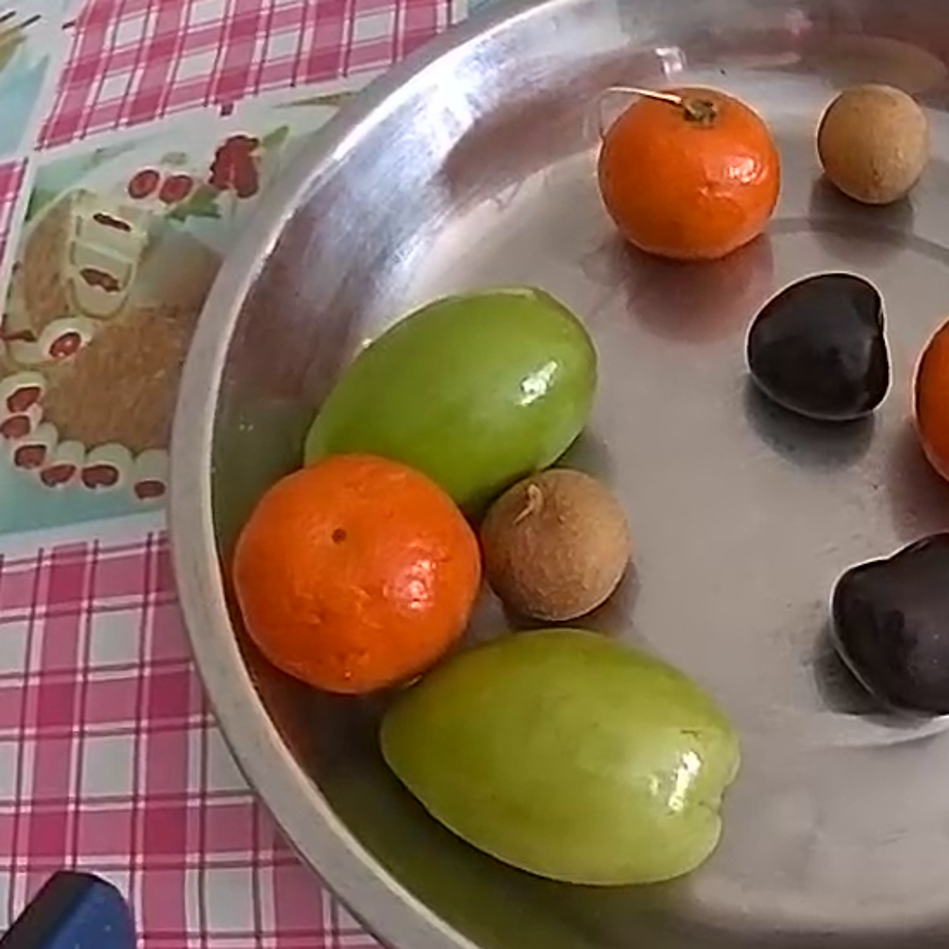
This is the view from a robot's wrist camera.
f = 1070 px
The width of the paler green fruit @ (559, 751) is 2.0 inches.
